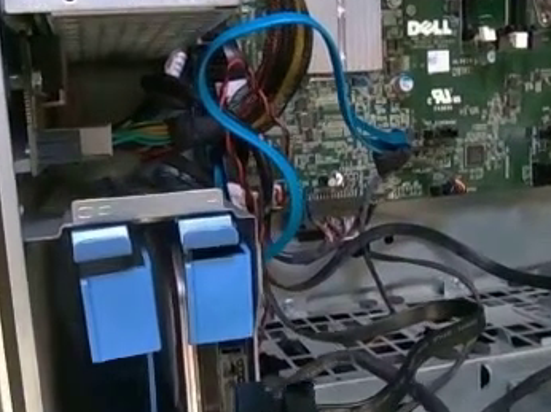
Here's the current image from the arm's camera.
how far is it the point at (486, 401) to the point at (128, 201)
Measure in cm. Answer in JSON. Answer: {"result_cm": 20.0}
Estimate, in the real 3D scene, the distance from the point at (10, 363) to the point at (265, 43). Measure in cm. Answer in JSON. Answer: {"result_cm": 16.3}
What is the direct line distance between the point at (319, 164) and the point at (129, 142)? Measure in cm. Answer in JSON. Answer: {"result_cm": 12.5}
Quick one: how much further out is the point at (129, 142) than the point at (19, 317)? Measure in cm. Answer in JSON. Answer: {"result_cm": 7.9}
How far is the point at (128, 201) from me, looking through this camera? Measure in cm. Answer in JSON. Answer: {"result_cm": 17.9}
